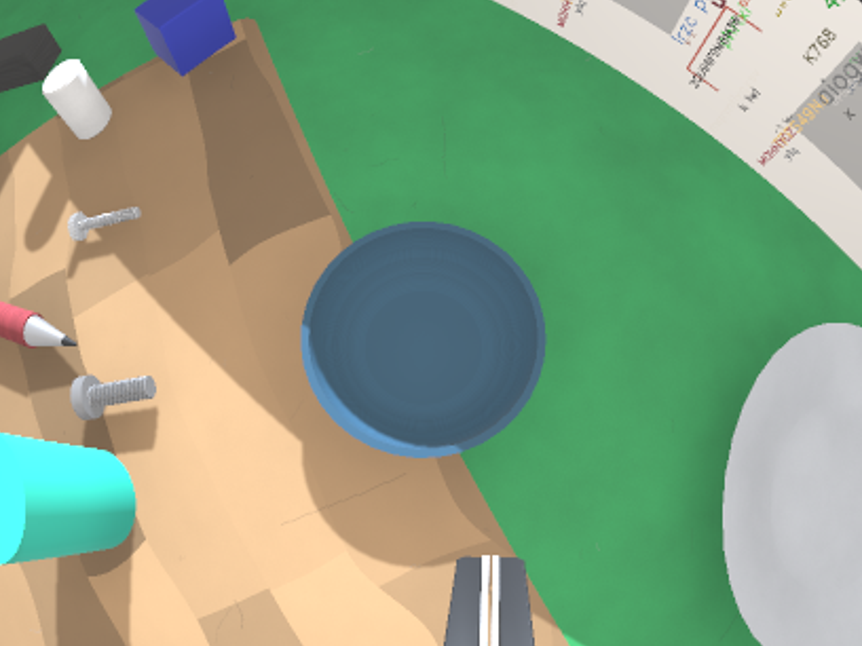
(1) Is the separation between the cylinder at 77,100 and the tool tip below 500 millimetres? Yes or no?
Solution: Yes.
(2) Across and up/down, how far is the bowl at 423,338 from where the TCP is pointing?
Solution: Left by 28 millimetres and up by 9 millimetres.
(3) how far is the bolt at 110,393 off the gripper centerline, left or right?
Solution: Left by 158 millimetres.
